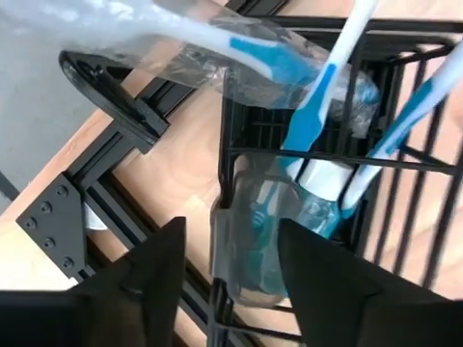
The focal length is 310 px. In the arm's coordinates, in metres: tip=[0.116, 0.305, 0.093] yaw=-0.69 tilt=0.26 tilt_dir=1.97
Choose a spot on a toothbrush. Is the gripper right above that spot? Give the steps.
Toothbrush: at (436, 87)
Where the gripper would land: (237, 214)
Gap right in the image ≈ 0.059 m
Gap up in the image ≈ 0.048 m
Image right, in the arm's axes = (cos(yaw), sin(yaw)) = (cos(-0.69), sin(-0.69)) = (0.771, -0.637)
Image up, in the arm's axes = (-sin(yaw), cos(yaw)) = (0.637, 0.771)
Move = gap right × image right + gap up × image up = 0.059 × (0.771, -0.637) + 0.048 × (0.637, 0.771) = (0.076, -0.001) m
Target = tip + move = (0.116, 0.305) + (0.076, -0.001) = (0.192, 0.304) m
Length of the move = √(0.076² + (-0.001)²) = 0.076 m
Lined up (within 0.02 m)? 0.076 ≥ 0.02, so no
